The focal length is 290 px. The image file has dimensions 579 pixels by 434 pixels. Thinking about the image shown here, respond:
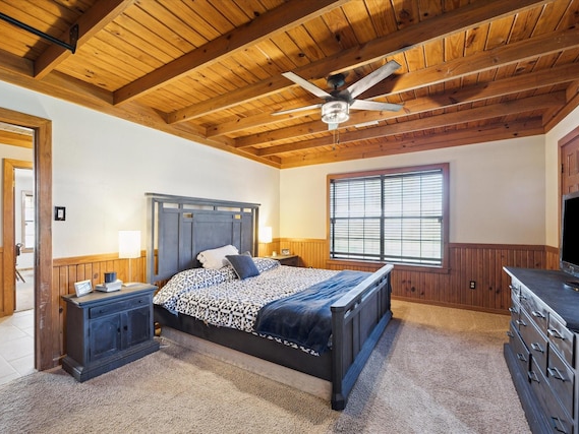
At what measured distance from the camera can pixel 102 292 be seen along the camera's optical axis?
9.08 ft

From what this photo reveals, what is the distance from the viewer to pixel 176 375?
257 centimetres

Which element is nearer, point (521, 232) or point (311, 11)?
point (311, 11)

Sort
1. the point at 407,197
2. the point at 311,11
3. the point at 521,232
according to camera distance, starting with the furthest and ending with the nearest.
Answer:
the point at 407,197 > the point at 521,232 > the point at 311,11

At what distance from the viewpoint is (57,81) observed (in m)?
2.71

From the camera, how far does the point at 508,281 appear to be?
4223 millimetres

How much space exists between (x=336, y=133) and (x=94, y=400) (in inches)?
172

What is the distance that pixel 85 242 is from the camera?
2.95 metres

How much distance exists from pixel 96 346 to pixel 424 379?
2954mm

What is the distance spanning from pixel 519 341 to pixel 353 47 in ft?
9.19

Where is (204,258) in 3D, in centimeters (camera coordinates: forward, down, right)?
(396, 58, -120)

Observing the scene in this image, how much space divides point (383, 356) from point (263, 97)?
298cm

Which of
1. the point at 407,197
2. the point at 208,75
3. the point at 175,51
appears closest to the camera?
the point at 175,51

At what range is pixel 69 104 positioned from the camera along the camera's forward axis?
2.85 m

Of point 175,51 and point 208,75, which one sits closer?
point 175,51

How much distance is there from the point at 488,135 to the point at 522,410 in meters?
3.64

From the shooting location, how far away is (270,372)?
2.54 metres

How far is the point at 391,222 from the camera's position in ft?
16.8

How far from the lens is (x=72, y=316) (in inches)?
103

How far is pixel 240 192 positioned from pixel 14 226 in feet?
11.2

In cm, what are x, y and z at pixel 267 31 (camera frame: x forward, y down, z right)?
(198, -129, -16)

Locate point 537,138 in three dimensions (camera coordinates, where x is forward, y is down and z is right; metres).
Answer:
(4.10, -1.09, 3.45)

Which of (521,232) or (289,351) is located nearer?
(289,351)
